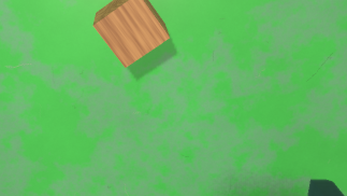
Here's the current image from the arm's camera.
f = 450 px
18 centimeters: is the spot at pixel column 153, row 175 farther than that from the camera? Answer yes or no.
Yes.
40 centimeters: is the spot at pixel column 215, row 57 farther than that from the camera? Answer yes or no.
No.
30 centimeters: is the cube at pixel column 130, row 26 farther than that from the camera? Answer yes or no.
No.
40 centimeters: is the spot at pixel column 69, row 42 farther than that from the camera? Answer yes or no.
No.
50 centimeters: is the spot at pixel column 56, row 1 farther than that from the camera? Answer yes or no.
No.
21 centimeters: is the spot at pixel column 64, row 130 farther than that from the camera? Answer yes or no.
Yes.
